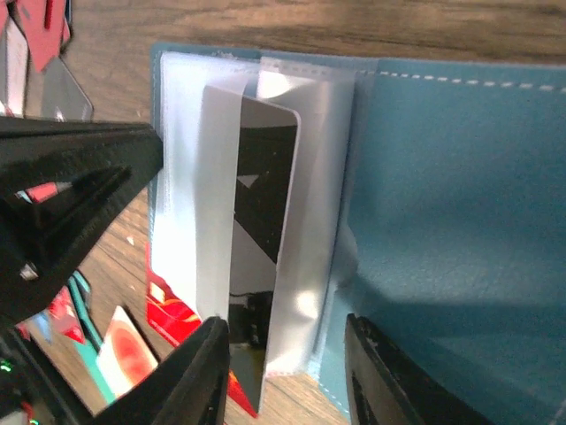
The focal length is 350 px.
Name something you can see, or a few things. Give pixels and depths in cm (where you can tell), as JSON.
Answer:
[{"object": "raised clear sleeve", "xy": [305, 266]}, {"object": "dark card", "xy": [265, 190], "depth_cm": 9.1}]

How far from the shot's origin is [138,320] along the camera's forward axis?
0.205 m

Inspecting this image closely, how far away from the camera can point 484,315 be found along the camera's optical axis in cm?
8.1

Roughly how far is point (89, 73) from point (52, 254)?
10.2 centimetres

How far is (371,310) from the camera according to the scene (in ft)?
0.332

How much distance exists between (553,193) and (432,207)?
0.077 feet

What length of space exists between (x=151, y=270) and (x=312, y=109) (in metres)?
0.123

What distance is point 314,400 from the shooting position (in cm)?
12.9

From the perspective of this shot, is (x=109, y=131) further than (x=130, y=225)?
No

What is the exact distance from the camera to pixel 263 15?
0.347ft

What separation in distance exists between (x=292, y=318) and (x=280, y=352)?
0.044ft

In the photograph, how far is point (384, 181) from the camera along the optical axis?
8.9 centimetres

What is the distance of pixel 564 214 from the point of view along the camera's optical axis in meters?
0.067

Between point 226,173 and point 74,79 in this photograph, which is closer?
point 226,173

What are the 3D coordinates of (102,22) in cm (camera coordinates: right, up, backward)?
(-8.4, 8.9, -16.0)

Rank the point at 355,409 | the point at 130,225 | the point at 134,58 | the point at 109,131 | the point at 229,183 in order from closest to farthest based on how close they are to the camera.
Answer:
1. the point at 355,409
2. the point at 229,183
3. the point at 109,131
4. the point at 134,58
5. the point at 130,225

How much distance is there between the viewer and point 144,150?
0.129 meters

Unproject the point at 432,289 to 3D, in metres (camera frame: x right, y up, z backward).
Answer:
(0.038, -0.020, -0.088)
